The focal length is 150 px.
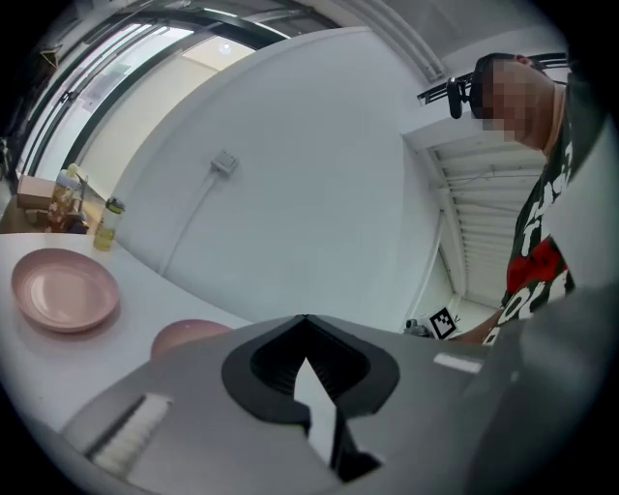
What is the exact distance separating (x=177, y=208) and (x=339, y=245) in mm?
772

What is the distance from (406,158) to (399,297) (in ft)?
4.157

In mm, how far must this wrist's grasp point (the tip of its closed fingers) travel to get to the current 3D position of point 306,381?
555

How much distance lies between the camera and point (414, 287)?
1327 millimetres

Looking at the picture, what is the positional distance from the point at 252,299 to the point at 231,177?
0.529 metres

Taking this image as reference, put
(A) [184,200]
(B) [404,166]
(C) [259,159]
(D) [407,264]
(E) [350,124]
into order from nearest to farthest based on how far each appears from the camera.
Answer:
(A) [184,200] → (C) [259,159] → (E) [350,124] → (B) [404,166] → (D) [407,264]

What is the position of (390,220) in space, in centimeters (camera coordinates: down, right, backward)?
(-17.8, 59.6, -97.0)

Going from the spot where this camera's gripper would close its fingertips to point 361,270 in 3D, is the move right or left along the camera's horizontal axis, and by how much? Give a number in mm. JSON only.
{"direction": "right", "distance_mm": 327}

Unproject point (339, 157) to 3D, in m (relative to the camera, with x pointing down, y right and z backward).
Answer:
(-0.492, 0.177, -0.729)

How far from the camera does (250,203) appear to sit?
570 millimetres

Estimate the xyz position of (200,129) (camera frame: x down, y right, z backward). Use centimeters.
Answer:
(-48.9, -45.0, -42.9)

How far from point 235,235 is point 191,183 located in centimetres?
28.0

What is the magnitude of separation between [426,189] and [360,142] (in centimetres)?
101.5

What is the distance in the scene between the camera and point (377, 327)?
1.071m

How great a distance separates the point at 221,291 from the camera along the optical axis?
1.793 feet

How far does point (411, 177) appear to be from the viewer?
3.525 feet

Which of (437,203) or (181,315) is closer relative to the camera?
(181,315)

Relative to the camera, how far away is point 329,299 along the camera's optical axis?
0.794m

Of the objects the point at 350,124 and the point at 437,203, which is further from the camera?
the point at 437,203

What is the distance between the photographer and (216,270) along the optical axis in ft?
1.748

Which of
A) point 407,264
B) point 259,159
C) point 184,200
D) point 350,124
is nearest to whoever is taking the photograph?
point 184,200

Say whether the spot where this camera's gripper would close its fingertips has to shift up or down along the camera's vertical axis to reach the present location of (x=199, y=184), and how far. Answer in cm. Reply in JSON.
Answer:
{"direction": "up", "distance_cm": 29.5}

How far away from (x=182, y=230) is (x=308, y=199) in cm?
55.6

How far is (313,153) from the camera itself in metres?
0.663

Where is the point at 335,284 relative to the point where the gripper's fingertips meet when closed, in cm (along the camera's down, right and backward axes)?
(16.9, 14.4, -69.0)

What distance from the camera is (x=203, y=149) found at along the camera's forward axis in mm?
453

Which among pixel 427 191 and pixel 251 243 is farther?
pixel 427 191
